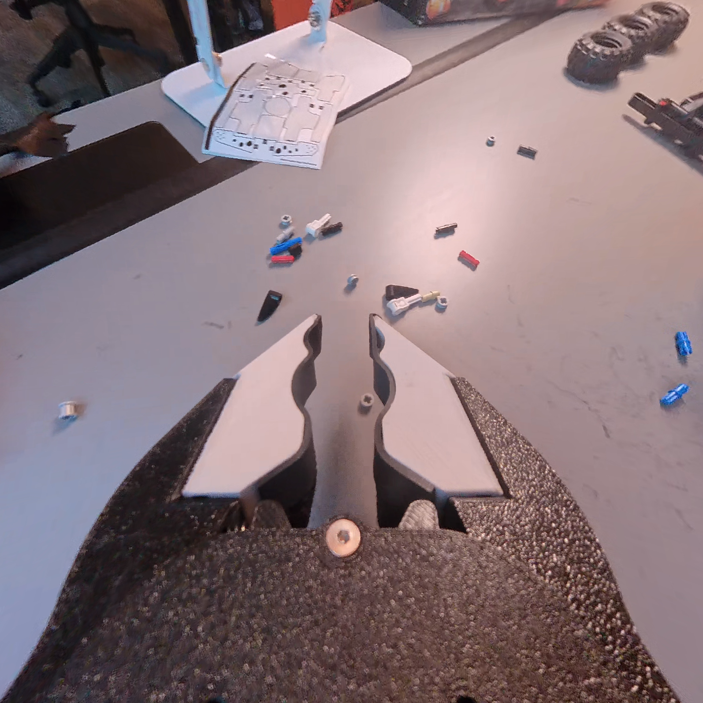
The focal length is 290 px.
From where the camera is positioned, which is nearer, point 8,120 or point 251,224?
point 251,224

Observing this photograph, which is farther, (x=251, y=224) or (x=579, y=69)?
(x=579, y=69)

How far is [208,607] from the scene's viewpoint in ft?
0.144

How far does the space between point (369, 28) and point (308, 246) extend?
1.154ft

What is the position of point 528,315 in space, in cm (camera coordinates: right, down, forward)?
(11.5, -2.3, 19.3)

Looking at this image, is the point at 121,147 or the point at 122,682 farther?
the point at 121,147

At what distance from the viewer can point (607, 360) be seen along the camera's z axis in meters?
0.180

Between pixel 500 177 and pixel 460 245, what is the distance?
88mm

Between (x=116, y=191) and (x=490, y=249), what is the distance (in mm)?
297

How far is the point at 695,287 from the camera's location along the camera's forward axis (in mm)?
202

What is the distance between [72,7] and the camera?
4.200 feet

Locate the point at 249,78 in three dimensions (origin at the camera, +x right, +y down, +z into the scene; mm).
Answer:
(-96, -258, 278)

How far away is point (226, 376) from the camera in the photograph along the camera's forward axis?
174 mm

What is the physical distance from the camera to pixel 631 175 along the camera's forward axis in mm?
250

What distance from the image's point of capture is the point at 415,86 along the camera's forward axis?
306 millimetres

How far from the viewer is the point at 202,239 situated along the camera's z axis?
218 mm

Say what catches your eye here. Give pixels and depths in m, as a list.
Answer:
- small grey bush [367,400]: 0.169 m
- partly built model [669,118]: 0.257 m
- tan pin [431,297]: 0.193 m
- sticker sheet [274,118]: 0.259 m

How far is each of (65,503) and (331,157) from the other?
0.297 m
